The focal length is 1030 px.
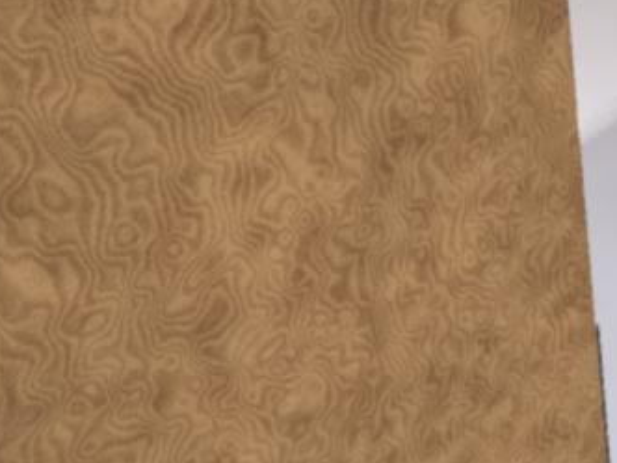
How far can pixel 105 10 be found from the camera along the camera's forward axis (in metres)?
0.24

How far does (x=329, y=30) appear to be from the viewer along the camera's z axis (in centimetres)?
28.6

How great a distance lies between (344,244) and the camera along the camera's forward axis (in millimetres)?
318

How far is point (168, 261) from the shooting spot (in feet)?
0.92

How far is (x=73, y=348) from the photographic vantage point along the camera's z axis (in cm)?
27.2

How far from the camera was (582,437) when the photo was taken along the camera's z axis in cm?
45.1
